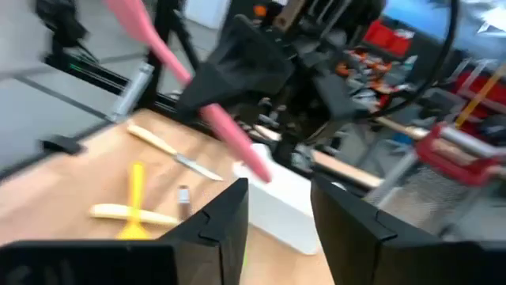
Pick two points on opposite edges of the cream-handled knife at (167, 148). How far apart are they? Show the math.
Physical size ≈ 23.1 cm
Endpoints: (128, 125), (221, 180)
Size in the image = sqrt((221 - 128)^2 + (180 - 125)^2) = 108 px
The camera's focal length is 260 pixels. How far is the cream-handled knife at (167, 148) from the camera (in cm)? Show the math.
Distance from the camera = focal length * physical size / size in the image = 260 * 23.1 / 108 = 55.6 cm
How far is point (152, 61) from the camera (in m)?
0.583
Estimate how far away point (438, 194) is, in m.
0.475
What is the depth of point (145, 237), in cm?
32.1
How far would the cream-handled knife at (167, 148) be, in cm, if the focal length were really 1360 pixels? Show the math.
Distance from the camera = focal length * physical size / size in the image = 1360 * 23.1 / 108 = 290.9 cm
